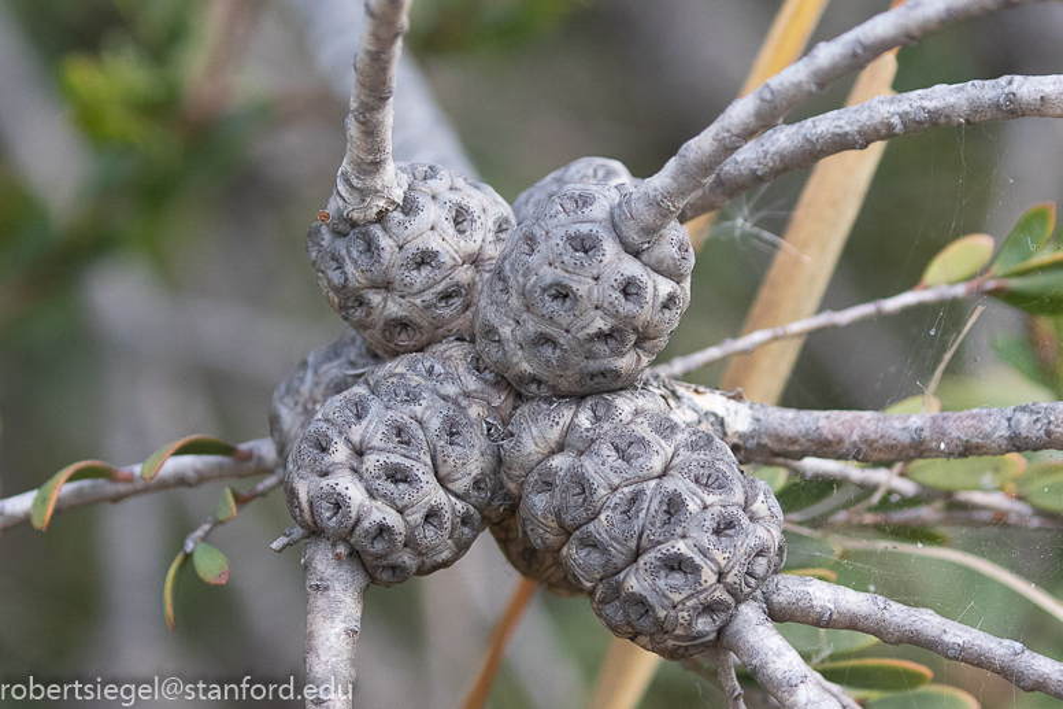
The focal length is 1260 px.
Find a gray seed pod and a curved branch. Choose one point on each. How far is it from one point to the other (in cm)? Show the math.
Gray seed pod: at (641, 516), depth ≈ 15.3 cm
Curved branch: at (332, 621), depth ≈ 15.4 cm
Difference across the image ≈ 4.0 cm
Depth difference = 15.4 - 15.3 = 0.1 cm
Distance = sqrt(difference across the image^2 + depth difference^2) = sqrt(4.0^2 + 0.1^2) = 4.0 cm
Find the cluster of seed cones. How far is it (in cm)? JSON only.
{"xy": [510, 409], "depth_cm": 17.1}
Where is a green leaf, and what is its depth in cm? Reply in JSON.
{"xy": [969, 472], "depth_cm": 18.9}
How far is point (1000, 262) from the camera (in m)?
0.191
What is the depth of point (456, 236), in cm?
17.0
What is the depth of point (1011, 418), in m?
0.156
